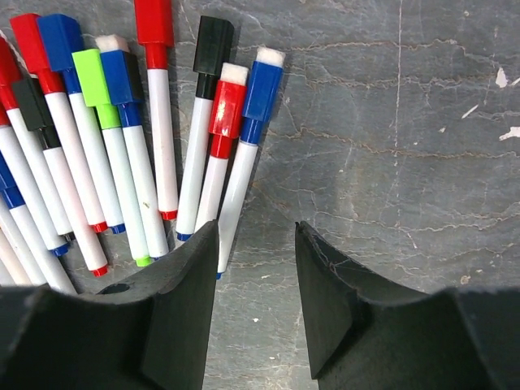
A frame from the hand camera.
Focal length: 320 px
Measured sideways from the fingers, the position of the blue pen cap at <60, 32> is 9 centimeters to the left.
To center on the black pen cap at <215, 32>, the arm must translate left.
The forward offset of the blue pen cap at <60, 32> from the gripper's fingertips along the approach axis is 6 centimeters.
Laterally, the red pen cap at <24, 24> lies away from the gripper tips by 10 centimeters to the left.
